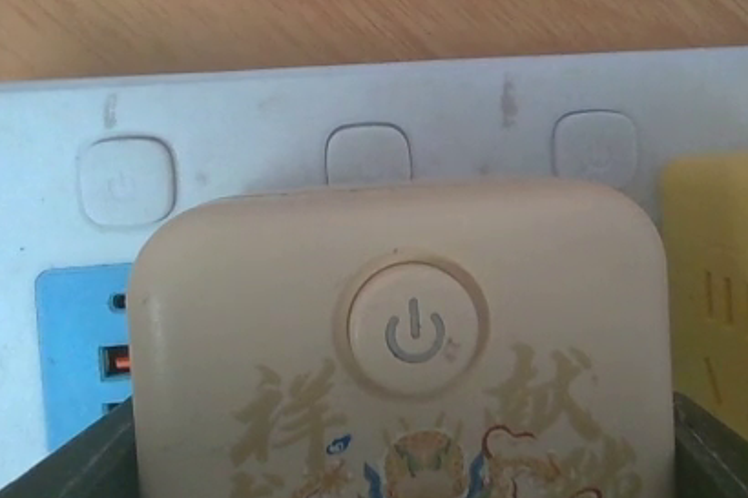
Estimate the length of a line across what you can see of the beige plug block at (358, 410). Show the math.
Actual size ≈ 5.3 cm
Edges: (136, 421), (670, 397)
Size in the image = √((670 - 136)² + (421 - 397)²) = 535 px
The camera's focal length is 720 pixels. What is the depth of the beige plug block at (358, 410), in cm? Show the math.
Depth = focal length × actual size / size in the image = 720 × 5.3 / 535 = 7.1 cm
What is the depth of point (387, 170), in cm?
12.9
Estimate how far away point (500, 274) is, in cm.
7.1
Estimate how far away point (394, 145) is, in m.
0.129
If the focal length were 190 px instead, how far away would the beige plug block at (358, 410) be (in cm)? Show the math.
Depth = focal length × actual size / size in the image = 190 × 5.3 / 535 = 1.9 cm
